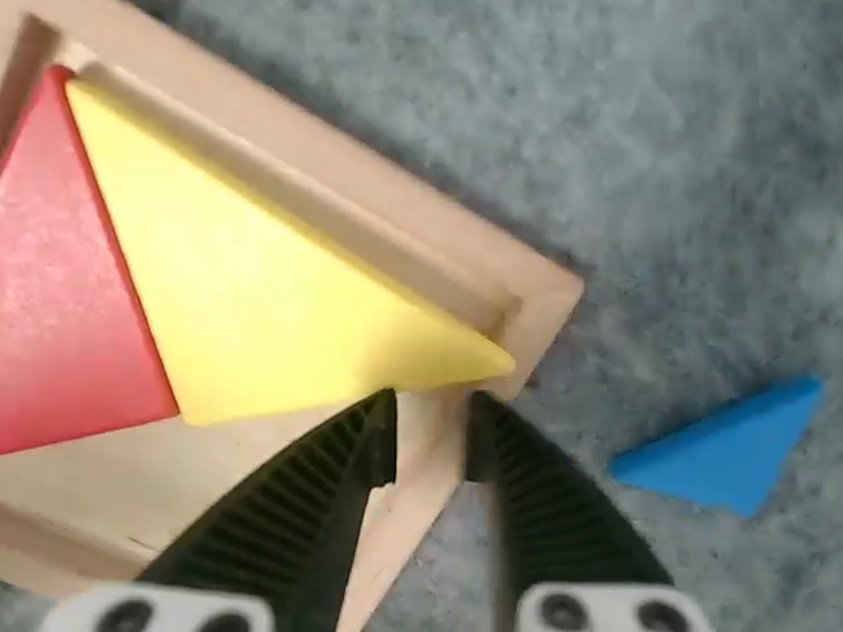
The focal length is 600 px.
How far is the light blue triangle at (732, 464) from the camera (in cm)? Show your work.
True size ≈ 2.5 cm
Edges: (711, 416), (754, 512)
Size in the image = √((754 − 711)² + (512 − 416)²) = 105 px
Distance = focal length × true size ÷ size in the image = 600 × 2.5 ÷ 105 = 14.3 cm
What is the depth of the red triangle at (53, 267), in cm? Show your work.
True size ≈ 6.7 cm
Edges: (21, 121), (89, 433)
Size in the image = √((89 − 21)² + (433 − 121)²) = 319 px
Distance = focal length × true size ÷ size in the image = 600 × 6.7 ÷ 319 = 12.6 cm
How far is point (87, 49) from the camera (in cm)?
11.5
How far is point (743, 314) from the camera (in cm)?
13.1
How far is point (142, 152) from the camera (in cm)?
11.7
